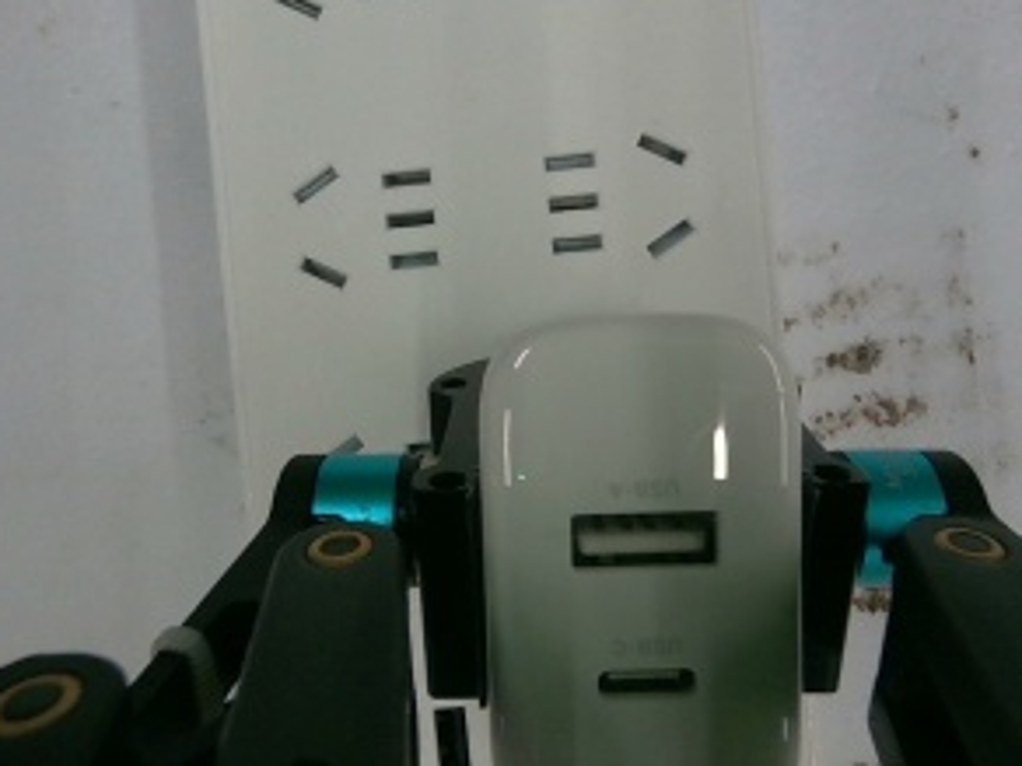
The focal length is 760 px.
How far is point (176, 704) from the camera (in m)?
0.065
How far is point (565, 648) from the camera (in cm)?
7.6
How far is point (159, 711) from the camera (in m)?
0.063
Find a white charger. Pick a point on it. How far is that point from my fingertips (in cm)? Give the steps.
Where the fingertips would meet: pixel (587, 424), depth ≈ 11.2 cm
White charger: pixel (642, 575), depth ≈ 7.5 cm
Ahead = object depth − fingertip depth = 7.5 − 11.2 = -3.7 cm
Right of the fingertips ≈ 0.2 cm
Down from the fingertips ≈ 1.3 cm
Distance = √(ahead² + right² + down²) = √((-3.7)² + 0.2² + 1.3²) = 3.9 cm
